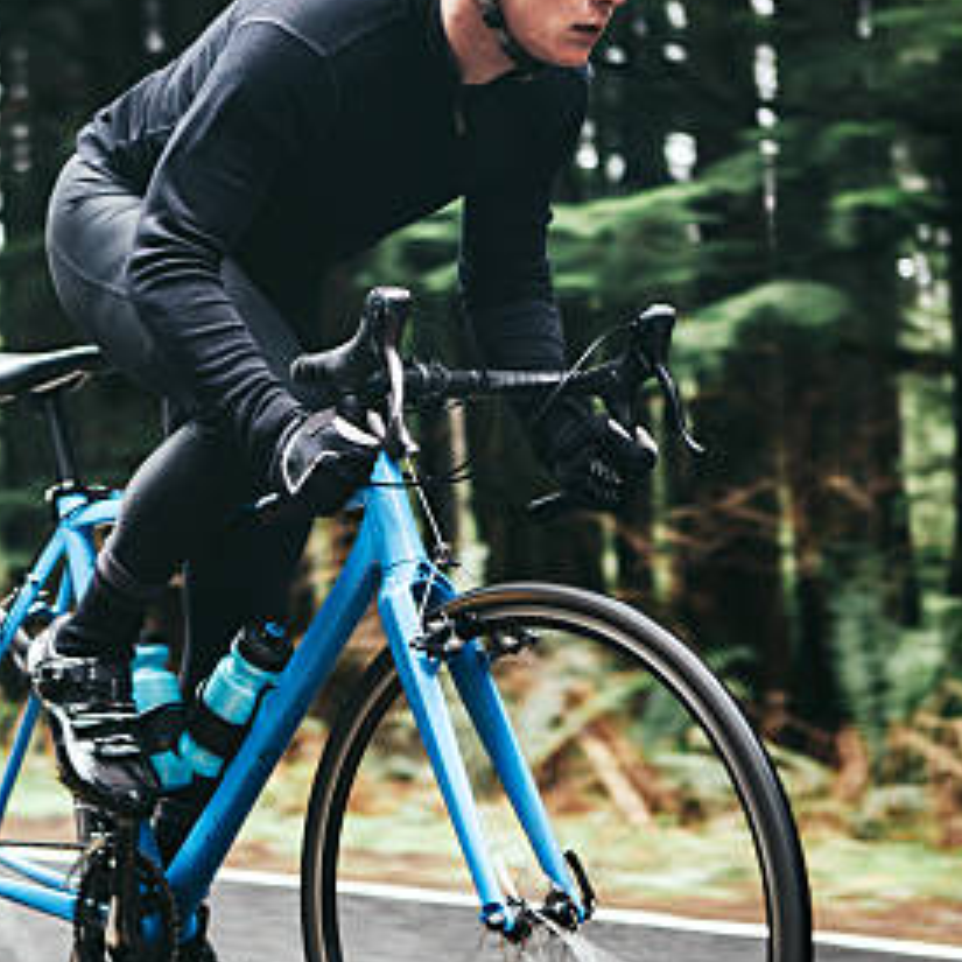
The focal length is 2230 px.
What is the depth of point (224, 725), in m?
3.699
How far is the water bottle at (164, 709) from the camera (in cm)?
378.3
